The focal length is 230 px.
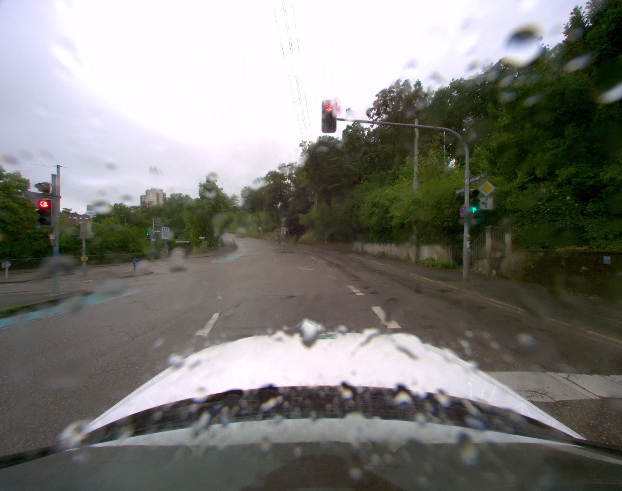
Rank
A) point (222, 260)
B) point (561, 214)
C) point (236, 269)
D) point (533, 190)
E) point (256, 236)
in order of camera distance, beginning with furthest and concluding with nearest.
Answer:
point (256, 236) > point (222, 260) > point (236, 269) > point (533, 190) > point (561, 214)

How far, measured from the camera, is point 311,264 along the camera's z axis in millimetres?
15638

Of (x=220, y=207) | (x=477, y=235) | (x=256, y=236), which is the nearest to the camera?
(x=477, y=235)

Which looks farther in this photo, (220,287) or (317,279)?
(317,279)

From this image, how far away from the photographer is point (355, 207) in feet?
84.6

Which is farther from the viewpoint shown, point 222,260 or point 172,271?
point 222,260

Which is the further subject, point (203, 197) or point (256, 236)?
point (256, 236)

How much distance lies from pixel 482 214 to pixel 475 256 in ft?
7.08

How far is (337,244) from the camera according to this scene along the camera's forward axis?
1370 inches

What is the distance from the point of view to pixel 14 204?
66.5 feet

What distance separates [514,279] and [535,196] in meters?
2.88

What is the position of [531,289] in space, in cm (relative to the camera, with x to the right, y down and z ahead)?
(636, 132, 687)

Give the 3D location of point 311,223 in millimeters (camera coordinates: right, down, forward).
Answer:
(-720, -3533, 40472)

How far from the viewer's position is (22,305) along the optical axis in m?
6.31

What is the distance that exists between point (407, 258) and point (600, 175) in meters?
10.8

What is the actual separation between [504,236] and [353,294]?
6.58 m

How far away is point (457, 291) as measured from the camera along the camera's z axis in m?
7.30

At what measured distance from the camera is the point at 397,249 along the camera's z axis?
60.8ft

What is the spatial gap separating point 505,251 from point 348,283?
5947 mm

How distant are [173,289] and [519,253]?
40.4 ft

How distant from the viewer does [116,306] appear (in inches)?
248

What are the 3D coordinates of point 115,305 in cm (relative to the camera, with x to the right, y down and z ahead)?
(-554, 168, 647)

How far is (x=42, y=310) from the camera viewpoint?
6228 mm
